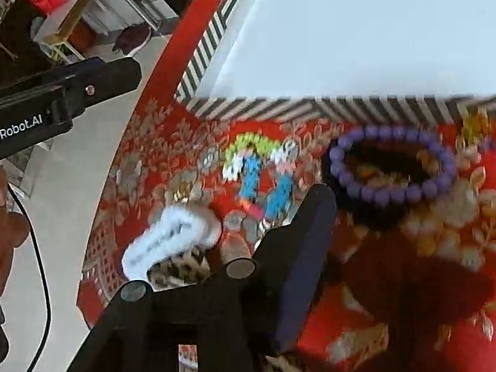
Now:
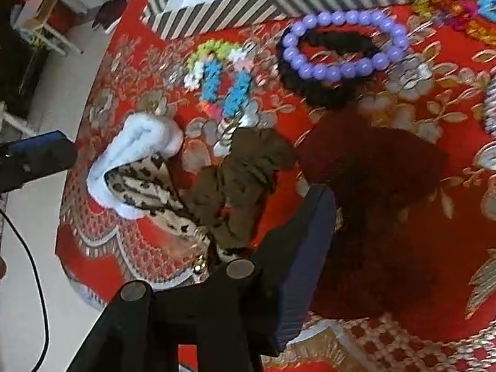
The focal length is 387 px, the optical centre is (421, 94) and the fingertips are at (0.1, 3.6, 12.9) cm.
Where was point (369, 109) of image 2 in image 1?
[416, 233]
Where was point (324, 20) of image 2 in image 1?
[370, 134]
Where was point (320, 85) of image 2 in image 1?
[368, 207]
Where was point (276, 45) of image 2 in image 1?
[320, 152]
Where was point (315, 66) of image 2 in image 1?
[364, 187]
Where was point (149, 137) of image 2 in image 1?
[190, 233]
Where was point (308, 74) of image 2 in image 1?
[356, 194]
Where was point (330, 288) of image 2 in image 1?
out of view
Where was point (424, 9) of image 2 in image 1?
[472, 134]
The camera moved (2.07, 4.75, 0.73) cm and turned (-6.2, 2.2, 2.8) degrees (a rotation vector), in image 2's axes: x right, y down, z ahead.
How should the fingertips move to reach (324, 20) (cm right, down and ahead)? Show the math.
Match in image 1: (370, 134)
Lens distortion: small
Corrected for the turn = (370, 134) rotated by (6.2, -2.2, -2.8) degrees = (356, 95)
Disparity in y = 95 - 20 = 75 px
Pixels from centre = 95 - 94 = 1 px
Depth = (focal length * move down - pixels from centre * move ahead) / disparity = (387 * 4.75 - 1 * 0.73) / 75 = (1838.25 - 0.73) / 75 = 1837.52 / 75 = 24.5 cm
Right of the camera ≈ -6.4 cm
Down from the camera ≈ -4.8 cm
From the fingertips = (right, down, depth) - fingertips = (-6.4, -4.8, 24.5) - (0.1, 3.6, 12.9) = (-6.5, -8.4, 11.6) cm
Between the fingers? no
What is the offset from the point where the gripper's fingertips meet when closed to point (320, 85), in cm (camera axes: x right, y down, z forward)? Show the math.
Match in image 1: (368, 207)
Lens distortion: small
Corrected for the turn = (368, 207) rotated by (6.2, -2.2, -2.8) degrees = (359, 166)
Disparity in y = 166 - 85 = 81 px
Pixels from centre = 166 - 94 = 72 px
Depth = (focal length * move down - pixels from centre * move ahead) / disparity = (387 * 4.75 - 72 * 0.73) / 81 = (1838.25 - 52.56) / 81 = 1785.69 / 81 = 22.0 cm
Right of the camera = (x - centre x) * depth / focal length = (320 - 421) * 22.0 / 387 = -5.7 cm
Down from the camera = (y - centre y) * depth / focal length = (85 - 94) * 22.0 / 387 = -0.5 cm
From the fingertips = (right, down, depth) - fingertips = (-5.7, -0.5, 22.0) - (0.1, 3.6, 12.9) = (-5.8, -4.1, 9.1) cm
Between the fingers? no
